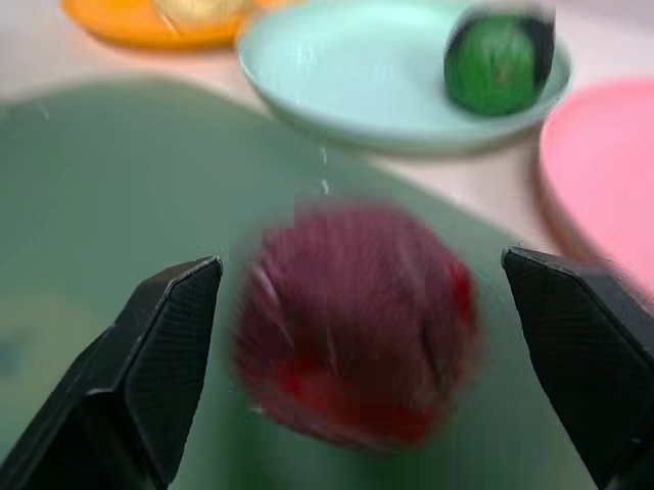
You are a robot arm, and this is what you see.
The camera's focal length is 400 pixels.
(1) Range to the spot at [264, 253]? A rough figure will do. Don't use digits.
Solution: Ten centimetres.
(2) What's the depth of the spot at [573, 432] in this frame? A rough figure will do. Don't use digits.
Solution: Seven centimetres.
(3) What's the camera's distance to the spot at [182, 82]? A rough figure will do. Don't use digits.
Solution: Twenty-six centimetres.
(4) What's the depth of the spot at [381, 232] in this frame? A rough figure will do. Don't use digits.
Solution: Nine centimetres.
